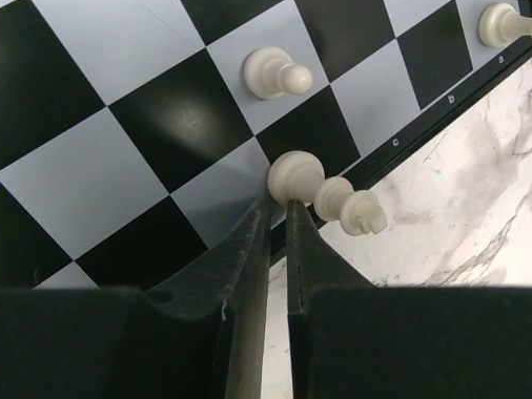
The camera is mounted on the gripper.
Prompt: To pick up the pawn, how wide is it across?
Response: 1.5 cm

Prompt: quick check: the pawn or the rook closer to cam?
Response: the pawn

